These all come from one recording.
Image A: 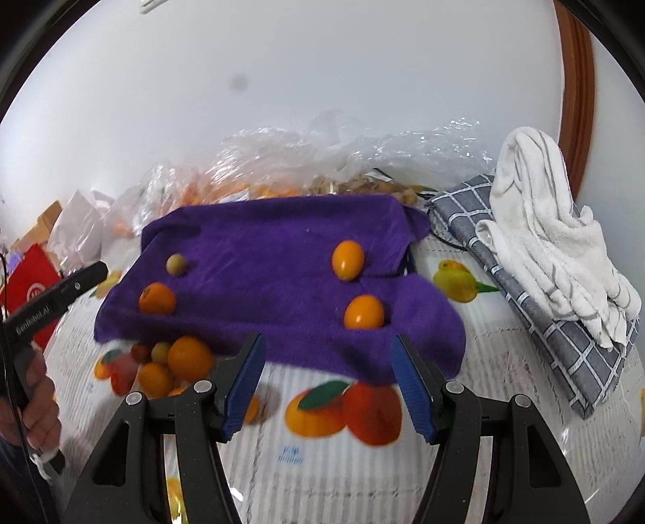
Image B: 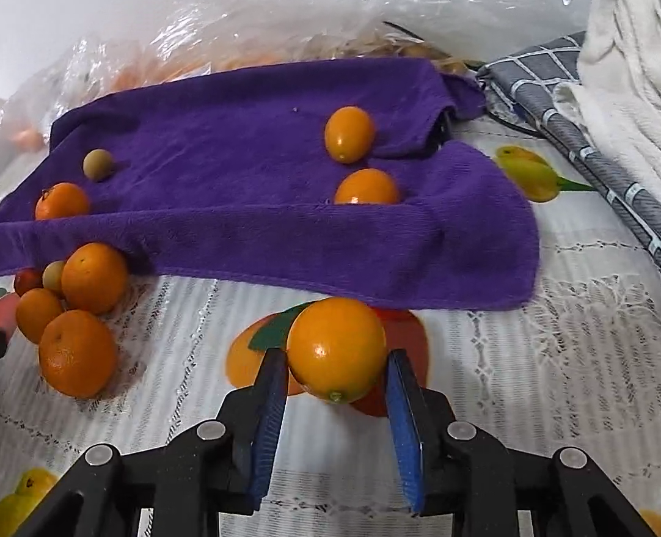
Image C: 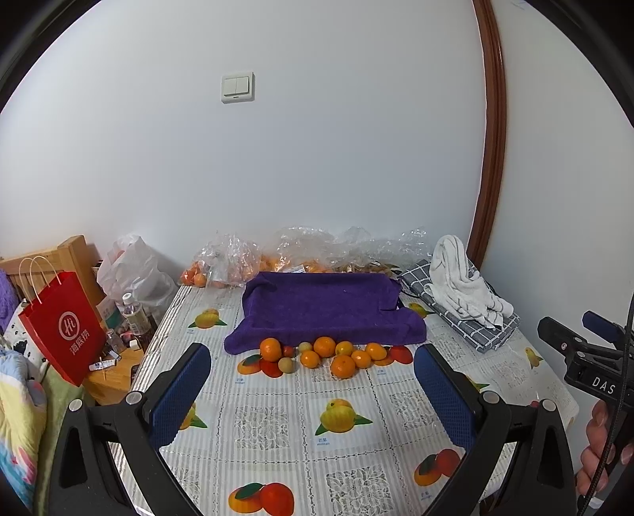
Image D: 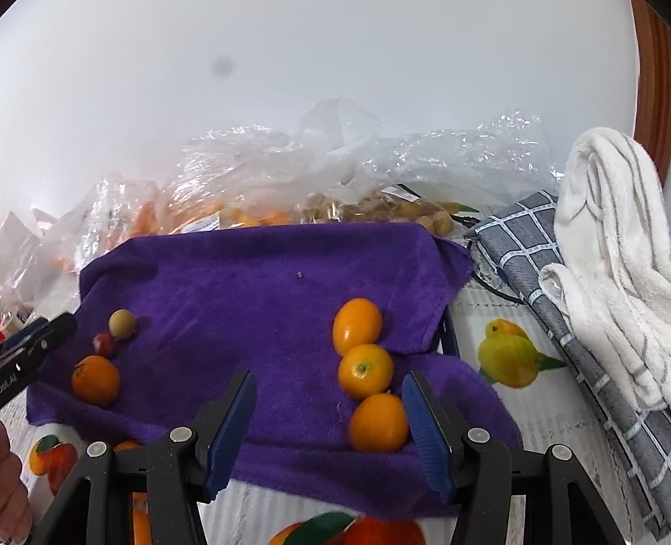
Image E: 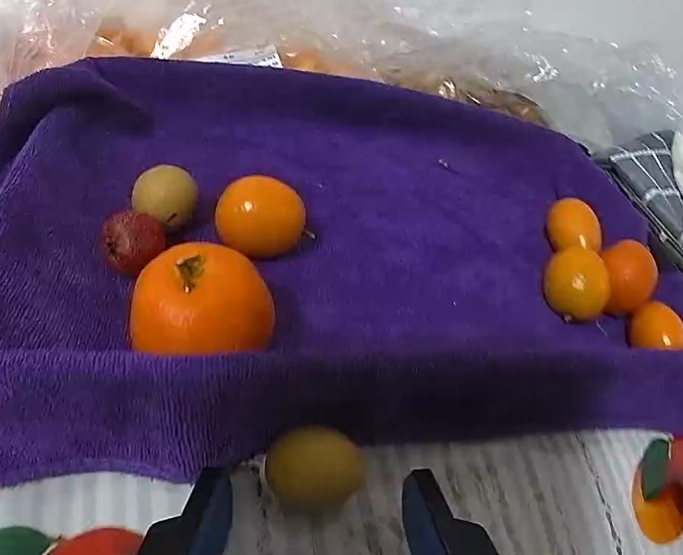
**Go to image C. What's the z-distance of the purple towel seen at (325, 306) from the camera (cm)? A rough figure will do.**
56

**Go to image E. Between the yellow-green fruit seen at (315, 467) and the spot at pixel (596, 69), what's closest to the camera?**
yellow-green fruit seen at (315, 467)

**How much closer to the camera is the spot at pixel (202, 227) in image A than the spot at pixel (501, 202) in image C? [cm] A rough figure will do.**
26

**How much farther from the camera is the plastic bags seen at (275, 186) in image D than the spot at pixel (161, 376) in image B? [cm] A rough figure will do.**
16

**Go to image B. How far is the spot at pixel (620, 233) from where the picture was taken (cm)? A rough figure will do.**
17

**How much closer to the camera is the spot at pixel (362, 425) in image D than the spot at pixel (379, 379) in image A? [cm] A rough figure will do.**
3

